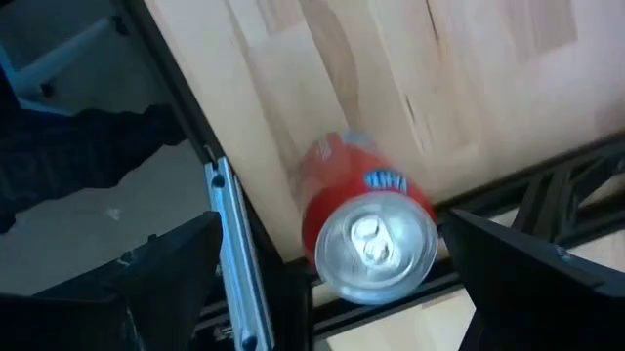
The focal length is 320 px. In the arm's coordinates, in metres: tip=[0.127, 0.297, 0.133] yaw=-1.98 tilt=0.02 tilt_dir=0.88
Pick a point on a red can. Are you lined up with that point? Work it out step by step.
Red can: at (366, 234)
Going straight down, the gripper lands at: (335, 188)
Offset right in the image: about 0.013 m
Offset up in the image: about -0.016 m
Image right, in the arm's axes = (cos(yaw), sin(yaw)) = (cos(-1.98), sin(-1.98)) = (-0.398, -0.917)
Image up, in the arm's axes = (-sin(yaw), cos(yaw)) = (0.917, -0.398)
Move = offset right * image right + offset up * image up = 0.013 * (-0.398, -0.917) + (-0.016) * (0.917, -0.398) = (-0.020, -0.006) m
Target = tip + move = (0.127, 0.297) + (-0.020, -0.006) = (0.107, 0.291) m
Length of the move = sqrt((-0.020)^2 + (-0.006)^2) = 0.021 m
Lined up (within 0.02 m)? 0.021 >= 0.02, so no
